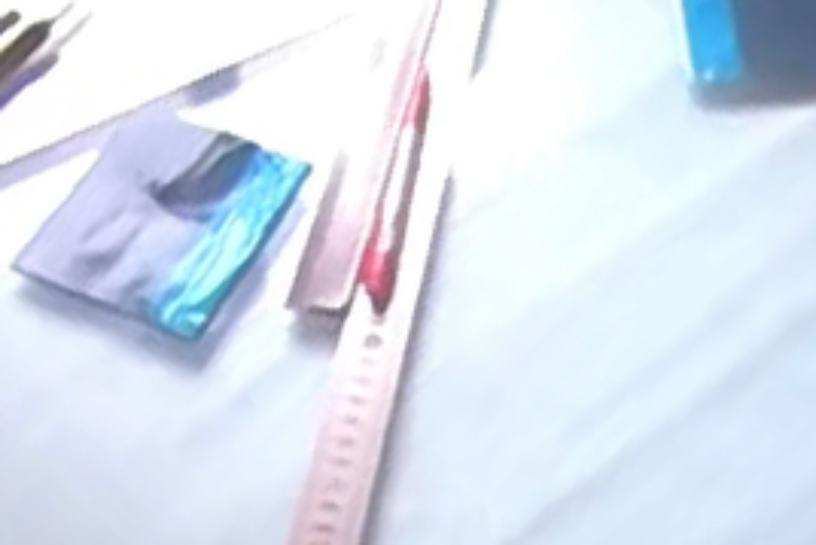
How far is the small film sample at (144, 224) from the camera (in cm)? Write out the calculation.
Edges: (224, 130), (102, 311)
Real size ≈ 9.9 cm
Size in the image = √((224 - 102)² + (311 - 130)²) = 218 px
Focal length ≈ 1810 px
Depth = focal length · real size / size in the image = 1810 · 9.9 / 218 = 82.2 cm
